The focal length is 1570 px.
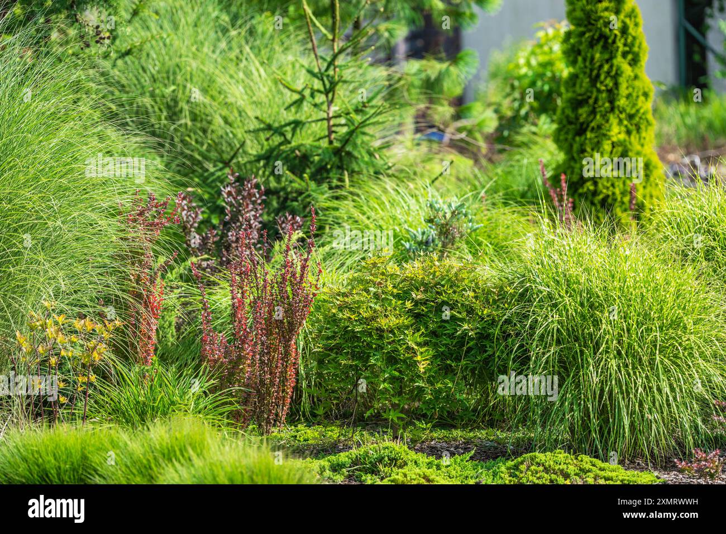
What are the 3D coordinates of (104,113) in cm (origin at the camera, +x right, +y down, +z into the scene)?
(-203, -120, 1234)

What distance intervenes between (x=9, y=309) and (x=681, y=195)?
5315 millimetres

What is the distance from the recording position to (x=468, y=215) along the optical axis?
1102cm

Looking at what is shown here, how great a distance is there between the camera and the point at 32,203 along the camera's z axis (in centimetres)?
883

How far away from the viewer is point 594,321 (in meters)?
8.39

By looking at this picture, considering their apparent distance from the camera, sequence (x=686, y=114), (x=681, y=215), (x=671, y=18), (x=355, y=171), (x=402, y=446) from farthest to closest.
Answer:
(x=671, y=18) > (x=686, y=114) > (x=355, y=171) > (x=681, y=215) > (x=402, y=446)

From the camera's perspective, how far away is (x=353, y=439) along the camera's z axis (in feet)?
29.0

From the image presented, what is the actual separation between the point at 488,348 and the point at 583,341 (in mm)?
636

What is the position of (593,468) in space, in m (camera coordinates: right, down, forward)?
(1.09, 0.95, 7.39)

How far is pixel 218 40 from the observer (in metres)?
16.4

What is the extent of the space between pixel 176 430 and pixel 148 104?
7.09 metres

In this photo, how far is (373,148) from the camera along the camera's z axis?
1375cm

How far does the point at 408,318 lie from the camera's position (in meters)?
8.75

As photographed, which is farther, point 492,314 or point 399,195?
point 399,195

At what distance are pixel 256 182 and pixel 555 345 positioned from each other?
12.6ft

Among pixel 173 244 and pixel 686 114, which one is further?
pixel 686 114

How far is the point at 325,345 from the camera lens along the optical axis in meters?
8.80

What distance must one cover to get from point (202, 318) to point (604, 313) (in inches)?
94.2

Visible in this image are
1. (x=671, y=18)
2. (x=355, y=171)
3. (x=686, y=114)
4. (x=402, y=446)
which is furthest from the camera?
(x=671, y=18)

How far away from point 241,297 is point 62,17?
14.1 feet

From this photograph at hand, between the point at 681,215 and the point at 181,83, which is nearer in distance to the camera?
the point at 681,215

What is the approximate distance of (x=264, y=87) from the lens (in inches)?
577
